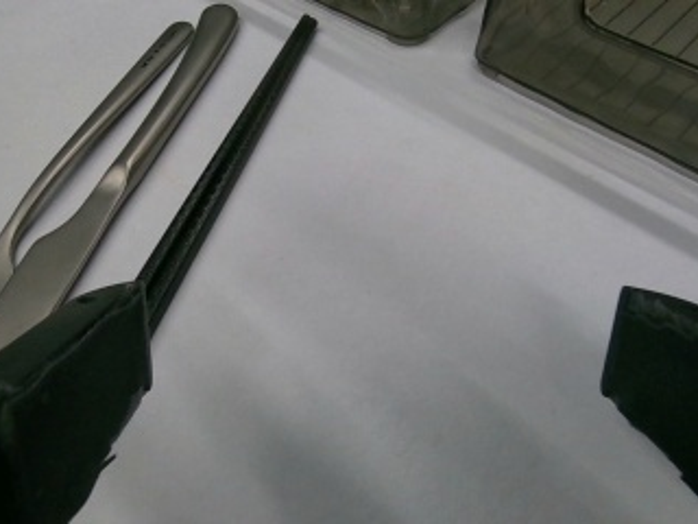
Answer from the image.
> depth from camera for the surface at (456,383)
About 12.3 cm
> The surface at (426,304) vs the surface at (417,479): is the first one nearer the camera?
No
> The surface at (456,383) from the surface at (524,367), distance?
About 1.8 cm
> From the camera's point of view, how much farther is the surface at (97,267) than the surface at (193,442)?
About 2.9 cm
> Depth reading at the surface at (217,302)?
About 13.8 cm
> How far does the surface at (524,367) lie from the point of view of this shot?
About 12.5 cm
